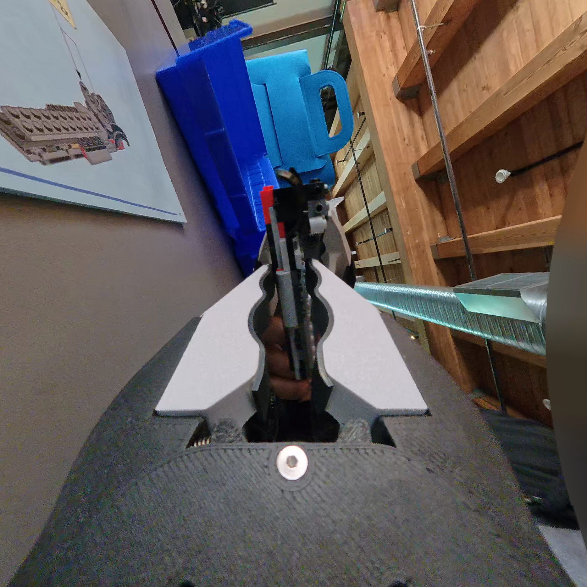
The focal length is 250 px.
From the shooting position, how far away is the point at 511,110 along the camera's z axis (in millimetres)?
2263

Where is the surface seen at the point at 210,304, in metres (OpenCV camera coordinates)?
(-0.075, 0.010, 0.229)

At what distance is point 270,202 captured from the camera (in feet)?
0.402

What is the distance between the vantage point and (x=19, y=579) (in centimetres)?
4.0

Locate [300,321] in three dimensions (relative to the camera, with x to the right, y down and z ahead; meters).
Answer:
(0.004, 0.016, 0.144)

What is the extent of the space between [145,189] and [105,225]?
0.180ft

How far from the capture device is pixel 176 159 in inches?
9.49

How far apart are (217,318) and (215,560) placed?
0.213ft

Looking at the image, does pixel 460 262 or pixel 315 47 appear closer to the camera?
pixel 460 262

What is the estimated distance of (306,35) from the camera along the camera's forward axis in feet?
13.818

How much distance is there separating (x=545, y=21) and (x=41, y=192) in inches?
141.65

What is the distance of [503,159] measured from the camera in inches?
105.79

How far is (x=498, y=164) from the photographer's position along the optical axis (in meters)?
2.762

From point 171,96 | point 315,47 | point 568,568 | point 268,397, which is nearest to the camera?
point 268,397

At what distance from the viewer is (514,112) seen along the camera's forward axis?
2319 mm

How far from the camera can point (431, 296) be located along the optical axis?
3.022 m

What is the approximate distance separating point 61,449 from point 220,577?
0.197 ft

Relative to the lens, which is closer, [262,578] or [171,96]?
[262,578]

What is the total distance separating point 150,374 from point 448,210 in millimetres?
4537

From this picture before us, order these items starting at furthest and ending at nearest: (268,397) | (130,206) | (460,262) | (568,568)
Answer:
(460,262) → (568,568) → (130,206) → (268,397)

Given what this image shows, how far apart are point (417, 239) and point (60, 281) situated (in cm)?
436.6

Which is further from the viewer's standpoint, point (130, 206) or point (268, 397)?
point (130, 206)

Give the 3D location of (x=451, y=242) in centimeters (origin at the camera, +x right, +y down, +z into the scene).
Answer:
(212.8, -68.0, 344.1)
